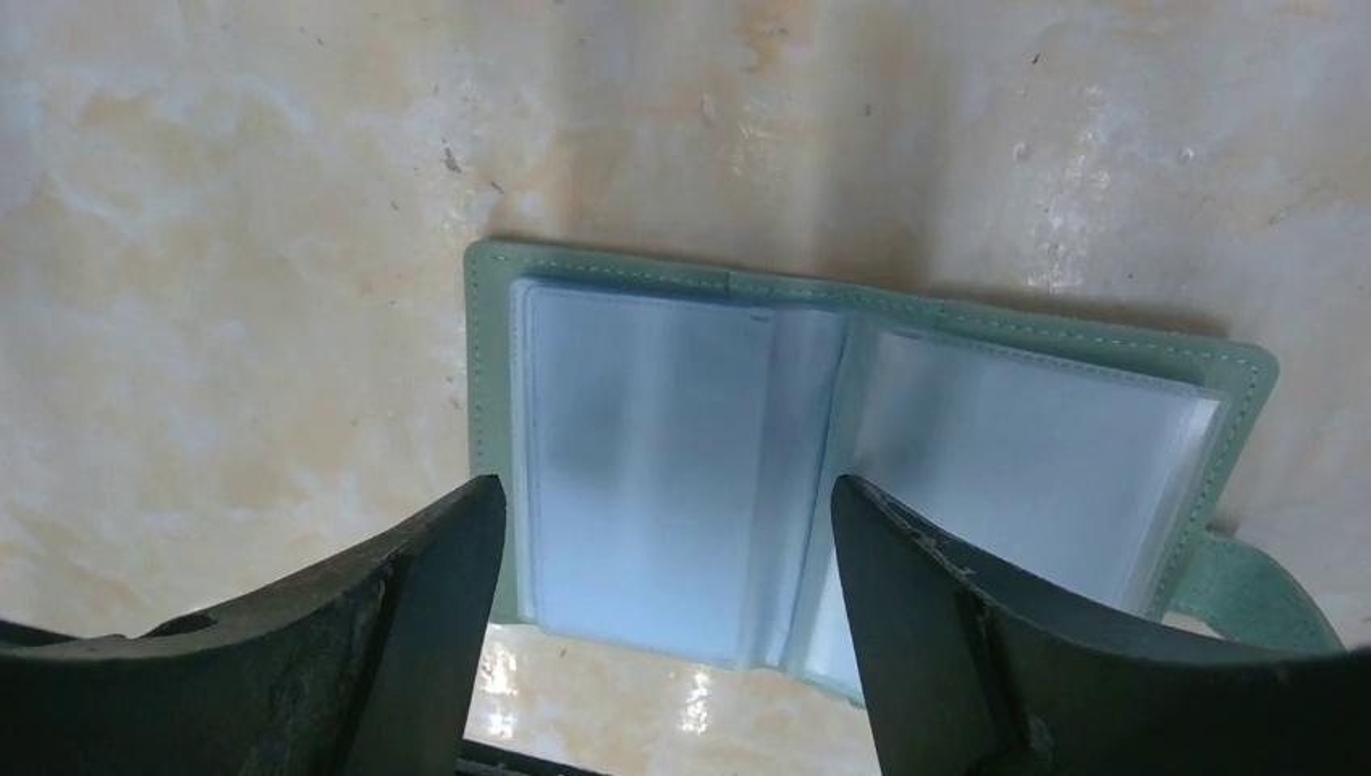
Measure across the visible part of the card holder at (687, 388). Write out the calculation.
Real span ≈ 16.5 cm
Edge pixels: (471, 433), (1206, 544)
Apparent span = sqrt((1206 - 471)^2 + (544 - 433)^2) = 743 px
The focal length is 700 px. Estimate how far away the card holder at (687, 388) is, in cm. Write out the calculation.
Depth = focal length * real span / apparent span = 700 * 16.5 / 743 = 15.5 cm
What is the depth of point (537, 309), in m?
0.152
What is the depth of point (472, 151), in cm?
14.9
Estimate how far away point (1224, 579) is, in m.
0.146
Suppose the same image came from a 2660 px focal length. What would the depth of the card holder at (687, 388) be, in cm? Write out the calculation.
Depth = focal length * real span / apparent span = 2660 * 16.5 / 743 = 59.1 cm
